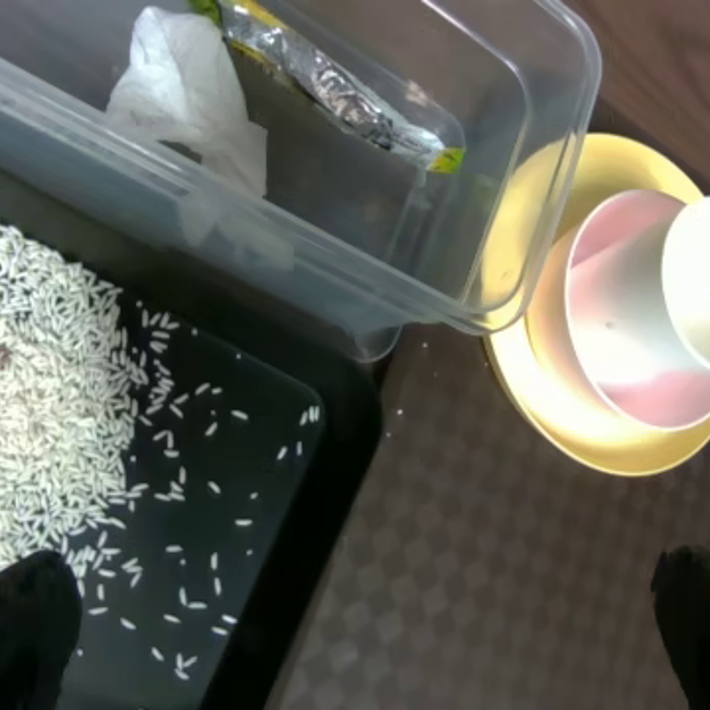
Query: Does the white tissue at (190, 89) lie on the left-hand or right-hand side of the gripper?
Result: left
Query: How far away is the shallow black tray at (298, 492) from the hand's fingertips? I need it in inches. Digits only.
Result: 7.5
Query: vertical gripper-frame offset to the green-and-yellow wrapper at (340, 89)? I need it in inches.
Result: 2.2 up
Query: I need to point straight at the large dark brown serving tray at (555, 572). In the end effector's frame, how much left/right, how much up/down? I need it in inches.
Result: 4.0 right and 6.9 down
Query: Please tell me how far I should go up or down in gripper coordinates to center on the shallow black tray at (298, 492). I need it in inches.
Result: 4.1 down
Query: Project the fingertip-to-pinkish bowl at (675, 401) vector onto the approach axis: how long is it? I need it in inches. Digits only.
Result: 7.9
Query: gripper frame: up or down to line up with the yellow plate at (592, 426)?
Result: down
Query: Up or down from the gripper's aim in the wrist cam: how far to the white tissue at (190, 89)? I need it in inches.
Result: 2.2 up
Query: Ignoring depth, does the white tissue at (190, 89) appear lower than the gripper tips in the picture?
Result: no
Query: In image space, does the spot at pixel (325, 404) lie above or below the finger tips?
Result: above
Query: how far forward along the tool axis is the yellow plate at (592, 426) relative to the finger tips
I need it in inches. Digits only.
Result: 8.4
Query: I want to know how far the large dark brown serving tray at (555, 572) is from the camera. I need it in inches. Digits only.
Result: 13.0
